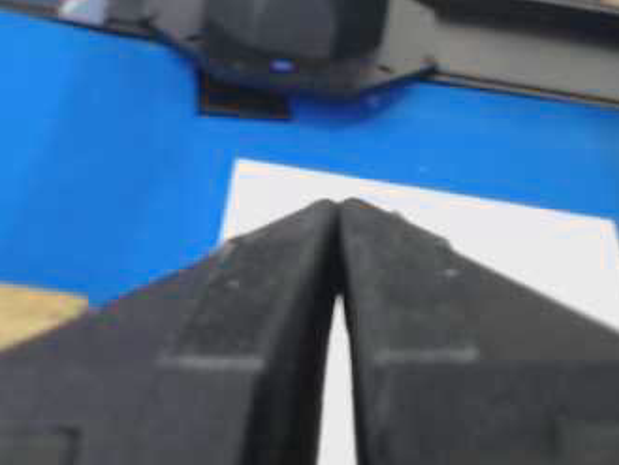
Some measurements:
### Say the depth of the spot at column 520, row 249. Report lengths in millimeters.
The spot at column 520, row 249 sits about 641 millimeters away.

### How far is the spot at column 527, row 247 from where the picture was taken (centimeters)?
Approximately 64.3 centimeters.

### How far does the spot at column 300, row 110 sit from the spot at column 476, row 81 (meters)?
Just about 0.127 meters.

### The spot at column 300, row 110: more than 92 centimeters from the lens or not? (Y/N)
N

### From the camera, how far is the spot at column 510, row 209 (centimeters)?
Around 67.3 centimeters.

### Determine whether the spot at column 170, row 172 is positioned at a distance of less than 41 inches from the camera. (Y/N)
Y

